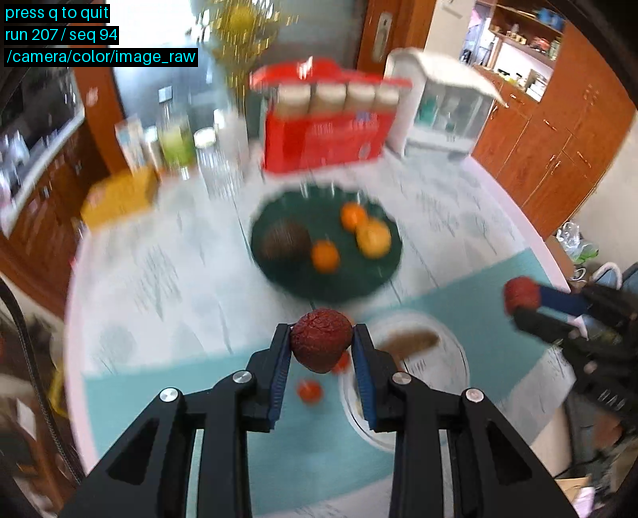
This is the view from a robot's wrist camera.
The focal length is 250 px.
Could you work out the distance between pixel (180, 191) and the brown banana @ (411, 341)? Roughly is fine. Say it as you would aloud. Fifty centimetres
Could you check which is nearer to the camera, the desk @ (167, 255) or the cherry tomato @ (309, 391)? The cherry tomato
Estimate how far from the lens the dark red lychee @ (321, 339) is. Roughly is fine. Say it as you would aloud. Eleven centimetres
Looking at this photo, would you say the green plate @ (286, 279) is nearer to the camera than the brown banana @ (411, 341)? Nope
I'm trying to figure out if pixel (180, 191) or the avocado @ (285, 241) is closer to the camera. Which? The avocado @ (285, 241)
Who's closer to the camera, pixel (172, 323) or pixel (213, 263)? Pixel (172, 323)
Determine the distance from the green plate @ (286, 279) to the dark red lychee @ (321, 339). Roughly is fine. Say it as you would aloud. Twenty-three centimetres
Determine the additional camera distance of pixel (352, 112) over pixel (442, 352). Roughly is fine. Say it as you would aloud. Seven centimetres
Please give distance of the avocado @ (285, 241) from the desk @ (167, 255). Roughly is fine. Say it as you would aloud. Twenty-one centimetres
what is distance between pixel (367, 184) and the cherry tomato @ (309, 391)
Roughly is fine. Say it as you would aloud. Forty-two centimetres
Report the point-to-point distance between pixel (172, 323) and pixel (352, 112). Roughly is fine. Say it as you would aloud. Forty-seven centimetres
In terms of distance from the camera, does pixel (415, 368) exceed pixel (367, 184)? Nope
